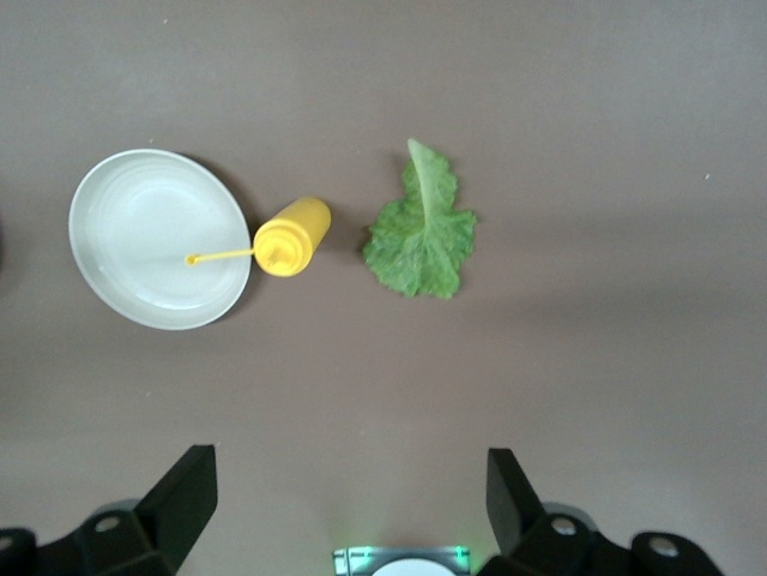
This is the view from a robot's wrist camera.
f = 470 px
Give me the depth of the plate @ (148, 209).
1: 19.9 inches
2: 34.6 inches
1
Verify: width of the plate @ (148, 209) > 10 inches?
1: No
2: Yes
1
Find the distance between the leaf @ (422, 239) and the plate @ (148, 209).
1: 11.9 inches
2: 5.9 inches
1
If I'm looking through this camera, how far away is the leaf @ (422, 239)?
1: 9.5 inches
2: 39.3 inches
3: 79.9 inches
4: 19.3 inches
4
